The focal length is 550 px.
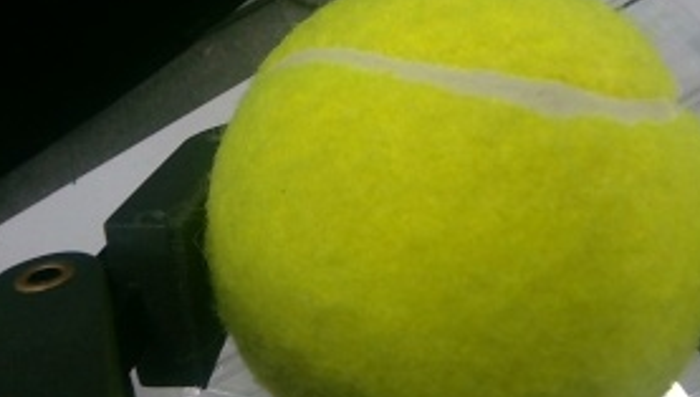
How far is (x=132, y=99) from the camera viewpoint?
4.302 feet

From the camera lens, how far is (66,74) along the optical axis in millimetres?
1157

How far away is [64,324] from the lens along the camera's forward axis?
66 mm

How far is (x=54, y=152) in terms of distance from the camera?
1.321m

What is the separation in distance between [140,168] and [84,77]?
1.035 metres

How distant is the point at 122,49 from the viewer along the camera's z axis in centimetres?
116.6

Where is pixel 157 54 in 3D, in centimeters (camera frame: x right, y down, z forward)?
(-40.6, -30.9, 119.8)

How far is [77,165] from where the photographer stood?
1272mm

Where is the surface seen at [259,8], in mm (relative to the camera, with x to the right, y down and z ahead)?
(-216, -458, 1325)

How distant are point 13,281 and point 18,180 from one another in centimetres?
143.0

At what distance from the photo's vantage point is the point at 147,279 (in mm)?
76

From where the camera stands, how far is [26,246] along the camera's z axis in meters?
0.278

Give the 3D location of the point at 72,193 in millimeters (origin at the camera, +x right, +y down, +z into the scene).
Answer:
(-136, -3, 284)

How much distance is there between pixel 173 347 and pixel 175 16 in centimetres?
120.2

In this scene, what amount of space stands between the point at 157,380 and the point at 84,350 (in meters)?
0.021

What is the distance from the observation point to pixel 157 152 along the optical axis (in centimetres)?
27.9
